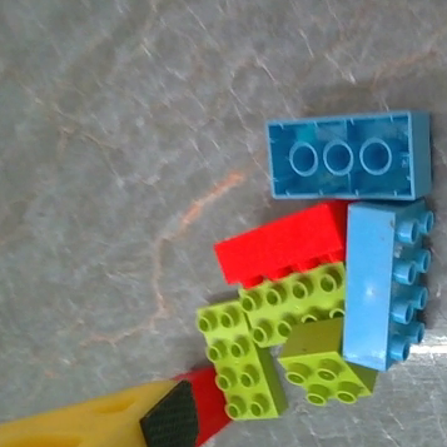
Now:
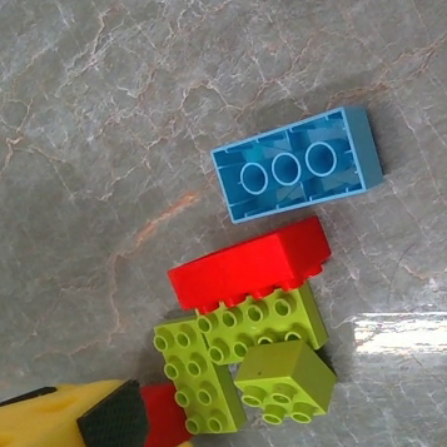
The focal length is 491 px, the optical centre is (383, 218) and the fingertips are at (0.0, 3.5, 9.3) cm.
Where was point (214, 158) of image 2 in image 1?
[267, 132]
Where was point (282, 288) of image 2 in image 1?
[328, 262]
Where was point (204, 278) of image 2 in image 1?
[250, 252]
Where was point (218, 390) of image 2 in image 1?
[260, 373]
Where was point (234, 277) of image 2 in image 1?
[280, 250]
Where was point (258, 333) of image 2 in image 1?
[302, 312]
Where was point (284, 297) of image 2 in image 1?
[330, 272]
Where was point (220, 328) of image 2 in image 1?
[264, 307]
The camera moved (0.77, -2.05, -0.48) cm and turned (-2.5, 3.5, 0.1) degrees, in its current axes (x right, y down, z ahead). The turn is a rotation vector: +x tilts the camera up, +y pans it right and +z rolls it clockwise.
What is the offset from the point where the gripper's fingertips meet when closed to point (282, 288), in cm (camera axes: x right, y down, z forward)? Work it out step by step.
Same point in image 1: (328, 262)
Lens distortion: small
Without the rotation = (328, 262) rotated by (2.5, -3.5, -0.1) degrees = (298, 241)
Disparity in y = 241 - 288 = -47 px
Pixels from centre = 241 - 218 = 23 px
Depth = (focal length * move down - pixels from centre * move ahead) / disparity = (491 * (-2.05) - 23 * (-0.48)) / (-47) = (-1006.55 - (-11.04)) / (-47) = -995.51 / (-47) = 21.2 cm
Right of the camera = (x - centre x) * depth / focal length = (282 - 383) * 21.2 / 491 = -4.4 cm
Down from the camera = (y - centre y) * depth / focal length = (288 - 218) * 21.2 / 491 = 3.0 cm
From the fingertips = (right, down, depth) - fingertips = (-4.4, 3.0, 21.2) - (0.0, 3.5, 9.3) = (-4.4, -0.5, 11.9) cm
Between the fingers? no
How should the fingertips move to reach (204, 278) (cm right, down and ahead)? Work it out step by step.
Same point in image 1: (250, 252)
Lens distortion: small
Without the rotation = (250, 252) rotated by (2.5, -3.5, -0.1) degrees = (218, 231)
Disparity in y = 231 - 278 = -47 px
Pixels from centre = 231 - 218 = 13 px
Depth = (focal length * move down - pixels from centre * move ahead) / disparity = (491 * (-2.05) - 13 * (-0.48)) / (-47) = (-1006.55 - (-6.24)) / (-47) = -1000.31 / (-47) = 21.3 cm
Right of the camera = (x - centre x) * depth / focal length = (204 - 383) * 21.3 / 491 = -7.8 cm
Down from the camera = (y - centre y) * depth / focal length = (278 - 218) * 21.3 / 491 = 2.6 cm
From the fingertips = (right, down, depth) - fingertips = (-7.8, 2.6, 21.3) - (0.0, 3.5, 9.3) = (-7.8, -0.9, 12.0) cm
Between the fingers? no
